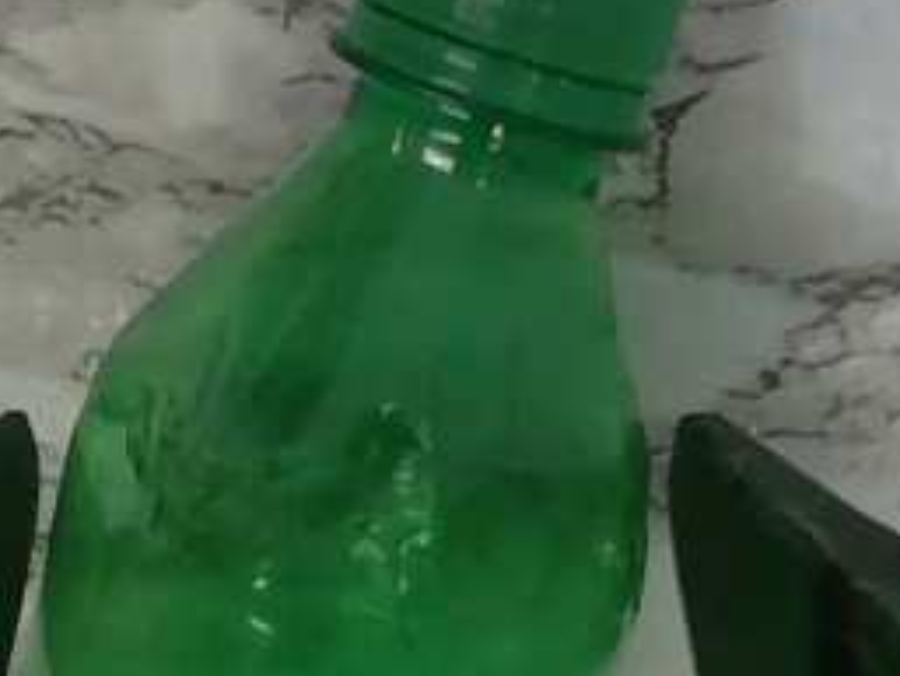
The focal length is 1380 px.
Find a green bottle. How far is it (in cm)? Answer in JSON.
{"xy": [341, 576], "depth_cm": 11.8}
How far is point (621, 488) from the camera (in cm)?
13.5
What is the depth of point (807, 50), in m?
0.16
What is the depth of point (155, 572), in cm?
12.4
